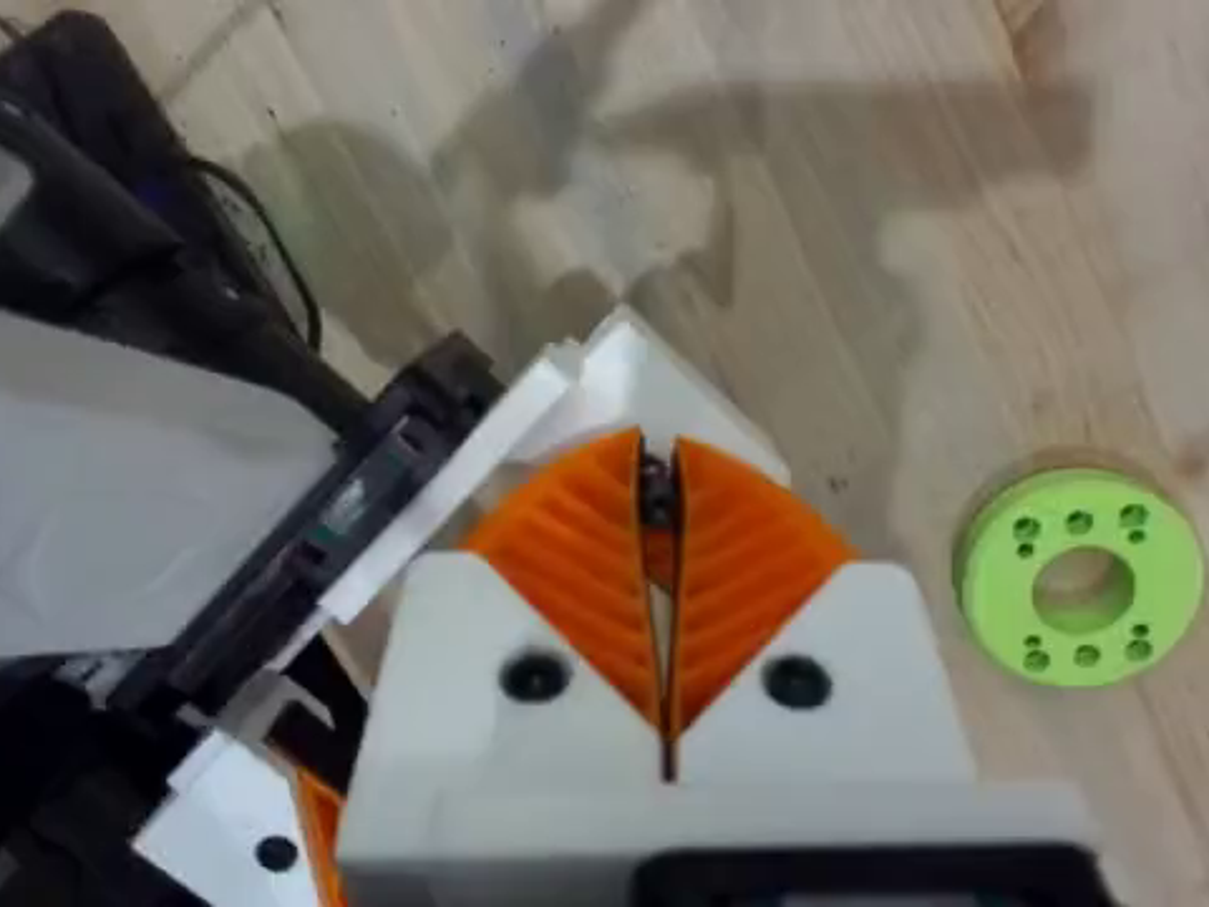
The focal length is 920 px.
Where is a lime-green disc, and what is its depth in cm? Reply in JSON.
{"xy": [1086, 633], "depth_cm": 35.9}
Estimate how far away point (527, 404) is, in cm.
17.8
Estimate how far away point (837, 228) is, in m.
0.34
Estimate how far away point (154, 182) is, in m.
0.35
